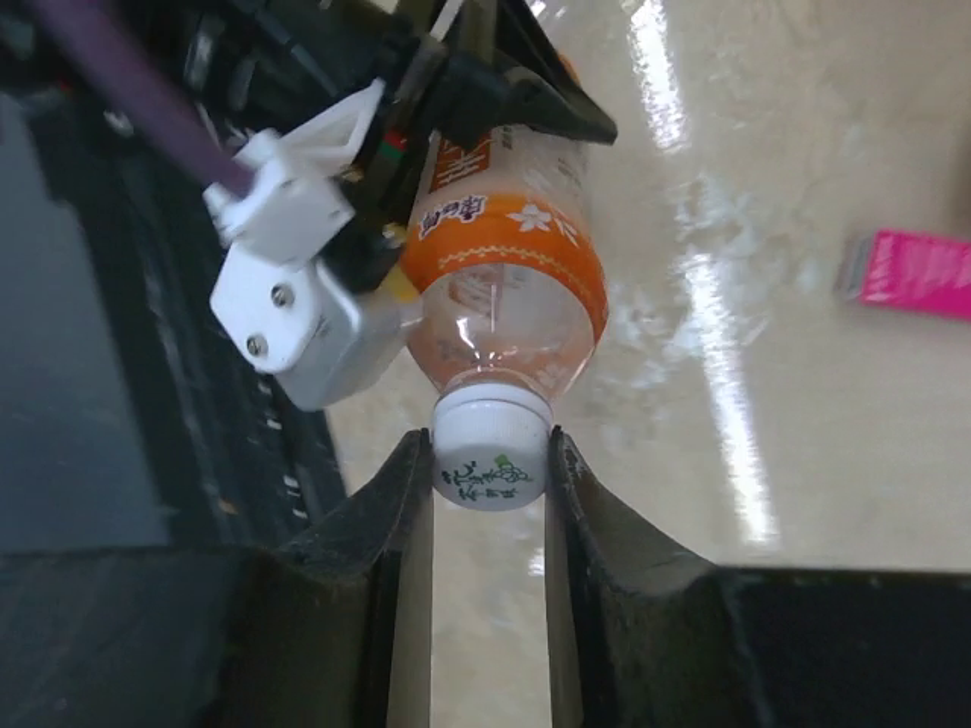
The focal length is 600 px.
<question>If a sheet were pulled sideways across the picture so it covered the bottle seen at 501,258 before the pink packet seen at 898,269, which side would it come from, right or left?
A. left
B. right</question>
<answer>A.</answer>
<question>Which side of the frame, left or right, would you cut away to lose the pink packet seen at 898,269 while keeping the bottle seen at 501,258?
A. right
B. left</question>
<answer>A.</answer>
